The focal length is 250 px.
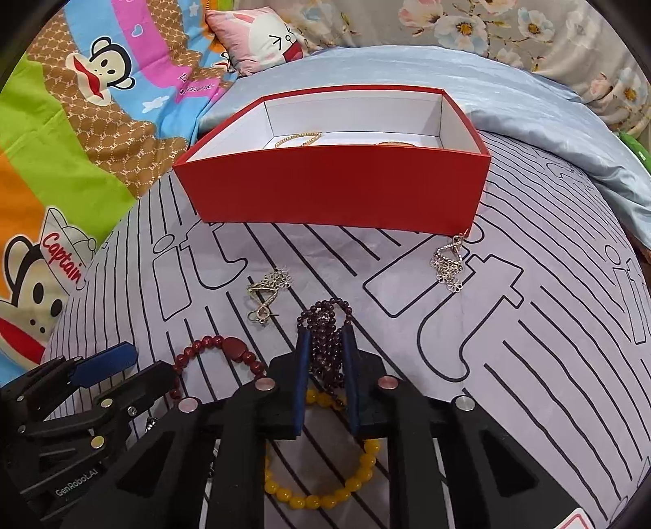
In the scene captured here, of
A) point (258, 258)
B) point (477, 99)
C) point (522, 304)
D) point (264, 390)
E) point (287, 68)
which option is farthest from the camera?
point (287, 68)

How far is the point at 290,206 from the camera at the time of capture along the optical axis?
0.576 ft

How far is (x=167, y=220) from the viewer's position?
23.0 centimetres

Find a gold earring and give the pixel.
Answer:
(268, 291)

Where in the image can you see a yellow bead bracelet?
(325, 494)

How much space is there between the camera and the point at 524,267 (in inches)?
5.33

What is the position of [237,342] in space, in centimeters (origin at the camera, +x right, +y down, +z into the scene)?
(-5.2, 4.0, 13.6)

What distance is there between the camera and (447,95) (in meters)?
0.19

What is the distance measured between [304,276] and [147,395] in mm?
118

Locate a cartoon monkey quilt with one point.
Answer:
(93, 93)

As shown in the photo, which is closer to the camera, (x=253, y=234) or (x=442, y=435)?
(x=442, y=435)

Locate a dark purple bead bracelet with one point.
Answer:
(323, 325)

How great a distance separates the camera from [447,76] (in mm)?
375

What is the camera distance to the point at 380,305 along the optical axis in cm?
14.0

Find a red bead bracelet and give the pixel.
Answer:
(221, 346)

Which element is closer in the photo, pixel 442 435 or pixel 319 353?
pixel 442 435

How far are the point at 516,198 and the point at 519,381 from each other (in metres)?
0.16

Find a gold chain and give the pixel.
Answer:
(299, 139)

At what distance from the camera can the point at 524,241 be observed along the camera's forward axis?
147 mm

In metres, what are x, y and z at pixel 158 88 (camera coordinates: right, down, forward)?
(-0.390, -0.427, 0.362)

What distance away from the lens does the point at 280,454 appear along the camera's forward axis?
3.94 inches

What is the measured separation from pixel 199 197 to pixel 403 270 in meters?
0.17

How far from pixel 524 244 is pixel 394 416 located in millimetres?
165
